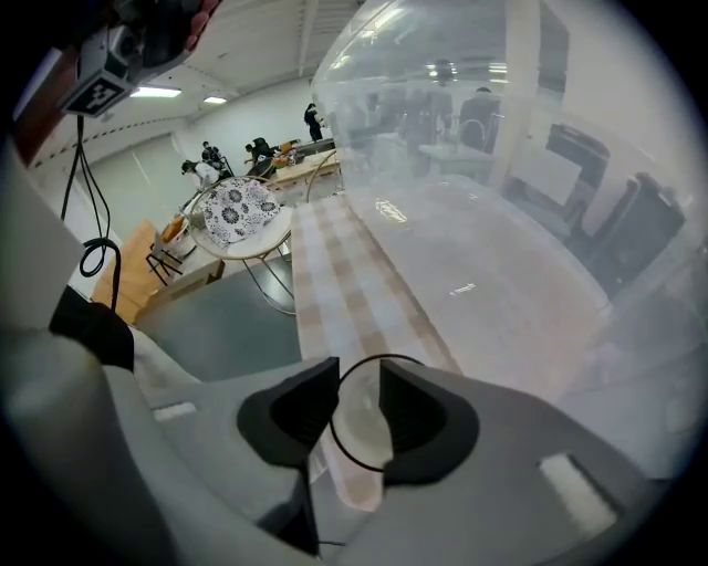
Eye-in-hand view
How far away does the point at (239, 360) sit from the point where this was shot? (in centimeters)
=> 86.9 cm
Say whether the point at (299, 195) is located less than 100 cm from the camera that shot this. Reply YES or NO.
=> NO
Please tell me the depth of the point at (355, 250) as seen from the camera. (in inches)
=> 12.6 in
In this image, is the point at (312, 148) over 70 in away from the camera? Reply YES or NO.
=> YES
